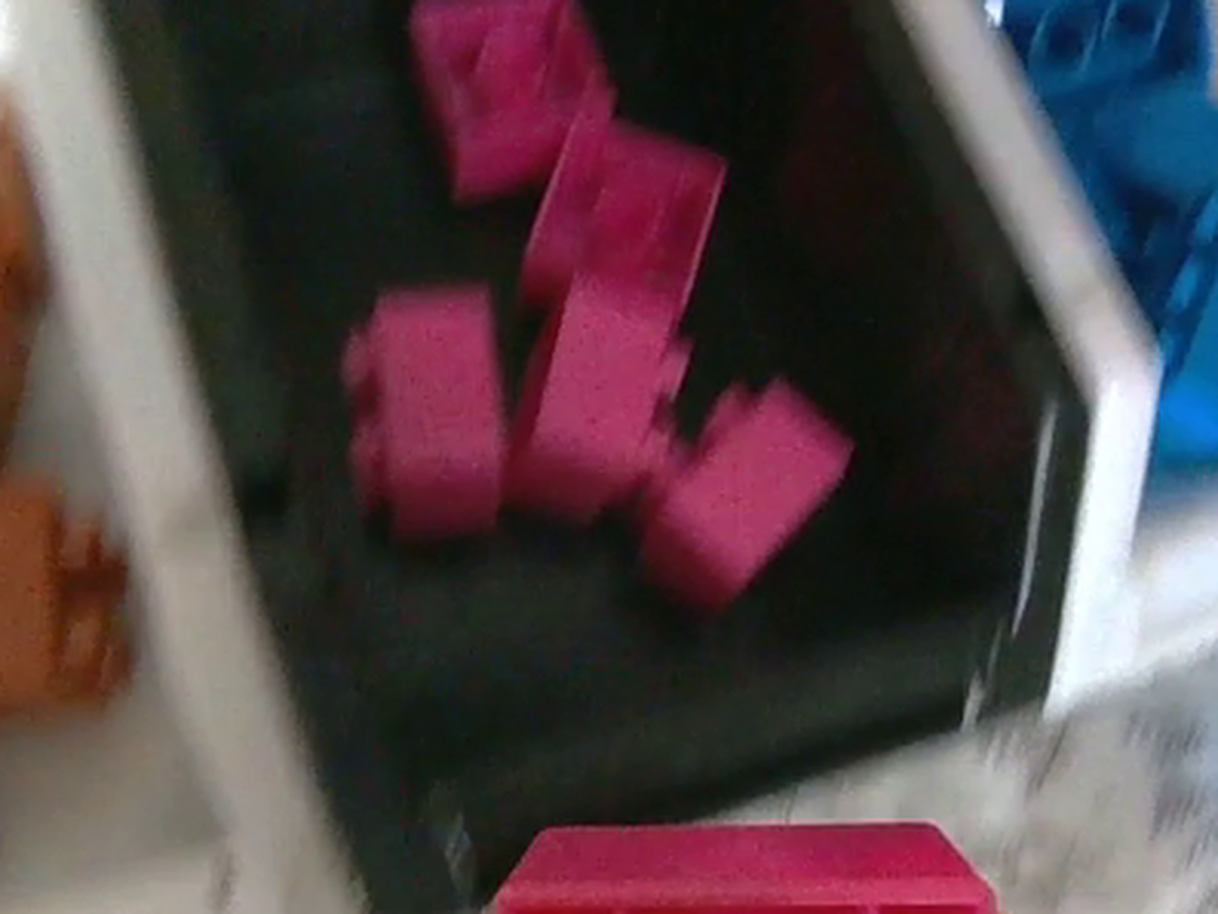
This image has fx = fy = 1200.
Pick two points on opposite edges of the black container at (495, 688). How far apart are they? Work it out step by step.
True span ≈ 11.6 cm
Opposite edges: (202, 379), (950, 129)
Apparent span = √((950 - 202)² + (379 - 129)²) = 789 px
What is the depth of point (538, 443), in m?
0.201
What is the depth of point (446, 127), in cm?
23.7
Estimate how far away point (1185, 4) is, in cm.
23.6
